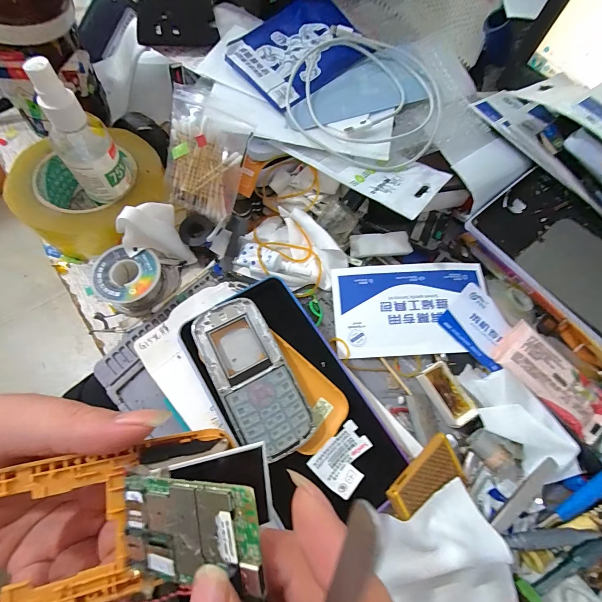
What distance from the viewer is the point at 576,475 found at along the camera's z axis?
9.50 inches

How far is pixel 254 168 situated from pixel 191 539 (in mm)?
282

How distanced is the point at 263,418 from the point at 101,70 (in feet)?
1.397

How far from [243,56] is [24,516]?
0.373 m

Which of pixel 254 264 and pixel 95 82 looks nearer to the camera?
pixel 254 264

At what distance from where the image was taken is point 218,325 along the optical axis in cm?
25.0

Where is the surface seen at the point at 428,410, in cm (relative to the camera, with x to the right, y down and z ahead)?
(10.4, 8.9, 26.1)

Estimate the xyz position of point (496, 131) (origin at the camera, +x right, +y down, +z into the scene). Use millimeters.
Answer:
(188, -163, 308)

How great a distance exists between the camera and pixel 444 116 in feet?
0.999

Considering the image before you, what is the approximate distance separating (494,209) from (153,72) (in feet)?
1.348

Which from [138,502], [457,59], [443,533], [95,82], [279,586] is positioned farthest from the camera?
[457,59]

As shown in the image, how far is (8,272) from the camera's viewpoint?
107.7 centimetres

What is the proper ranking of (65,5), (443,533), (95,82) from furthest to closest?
(95,82) > (65,5) > (443,533)

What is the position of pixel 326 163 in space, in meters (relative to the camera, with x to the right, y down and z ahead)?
(0.022, -0.120, 0.279)

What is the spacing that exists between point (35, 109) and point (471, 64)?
0.449m

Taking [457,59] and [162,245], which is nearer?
[162,245]

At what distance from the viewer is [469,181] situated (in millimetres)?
304

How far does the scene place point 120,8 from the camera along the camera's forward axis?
377 millimetres

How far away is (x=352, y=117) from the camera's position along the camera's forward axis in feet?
0.968

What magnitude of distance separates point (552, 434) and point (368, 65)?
0.367m

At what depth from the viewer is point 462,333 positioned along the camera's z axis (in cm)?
27.7

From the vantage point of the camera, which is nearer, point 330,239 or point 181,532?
point 181,532

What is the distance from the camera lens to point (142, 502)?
119 mm
